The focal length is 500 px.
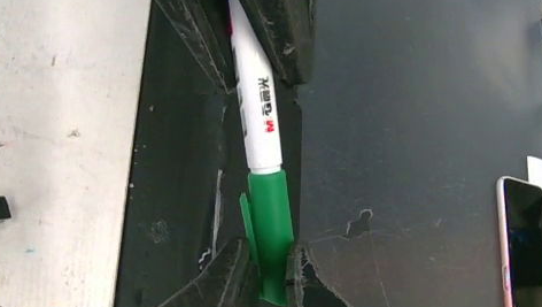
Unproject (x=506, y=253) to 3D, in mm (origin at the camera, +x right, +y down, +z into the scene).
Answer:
(244, 103, 497)

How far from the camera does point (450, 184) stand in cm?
48.8

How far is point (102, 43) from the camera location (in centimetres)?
34.9

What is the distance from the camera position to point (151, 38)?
1.209 feet

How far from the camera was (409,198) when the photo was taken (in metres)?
0.454

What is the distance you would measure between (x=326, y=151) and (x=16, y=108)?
231mm

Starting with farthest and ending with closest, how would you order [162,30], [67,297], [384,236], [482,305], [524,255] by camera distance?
[524,255], [482,305], [384,236], [162,30], [67,297]

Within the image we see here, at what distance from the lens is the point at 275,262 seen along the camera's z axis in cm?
13.2

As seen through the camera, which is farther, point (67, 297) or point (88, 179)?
point (88, 179)

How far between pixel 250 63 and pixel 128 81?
0.780 feet

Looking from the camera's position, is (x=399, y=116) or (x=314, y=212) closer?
(x=314, y=212)

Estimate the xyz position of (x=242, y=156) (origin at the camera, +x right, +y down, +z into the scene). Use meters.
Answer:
(-0.021, 0.003, 0.377)

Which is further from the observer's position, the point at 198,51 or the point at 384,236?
the point at 384,236

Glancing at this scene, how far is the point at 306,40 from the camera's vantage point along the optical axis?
136 mm

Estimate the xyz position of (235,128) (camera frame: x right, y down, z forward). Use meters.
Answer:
(-0.026, -0.019, 0.381)

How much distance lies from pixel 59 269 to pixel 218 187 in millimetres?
119

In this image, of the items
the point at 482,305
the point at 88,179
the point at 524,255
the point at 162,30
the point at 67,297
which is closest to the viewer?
the point at 67,297

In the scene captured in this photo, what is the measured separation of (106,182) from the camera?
0.324m

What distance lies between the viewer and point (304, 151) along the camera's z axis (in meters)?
0.408

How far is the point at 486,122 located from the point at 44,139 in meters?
0.445

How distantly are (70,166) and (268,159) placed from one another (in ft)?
0.720

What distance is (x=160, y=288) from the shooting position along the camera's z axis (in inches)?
12.65

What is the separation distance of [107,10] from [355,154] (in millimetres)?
227
